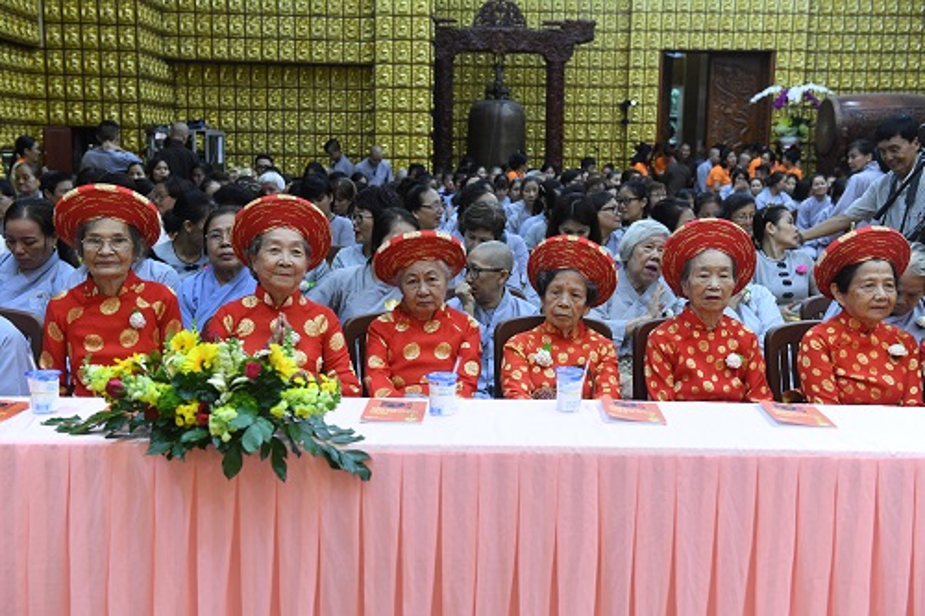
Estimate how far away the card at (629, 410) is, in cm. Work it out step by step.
Endpoints: (602, 408), (663, 413)
True size: about 17.2 cm
Size in the image = sqrt((663 - 602)^2 + (413 - 408)^2) = 61 px
Focal length: about 1080 px
Depth = focal length * true size / size in the image = 1080 * 17.2 / 61 = 304.5 cm
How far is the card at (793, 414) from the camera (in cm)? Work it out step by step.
Endpoints: (759, 403), (835, 426)
True size: about 22.4 cm
Size in the image = sqrt((835 - 759)^2 + (426 - 403)^2) = 79 px
Depth = focal length * true size / size in the image = 1080 * 22.4 / 79 = 306.2 cm
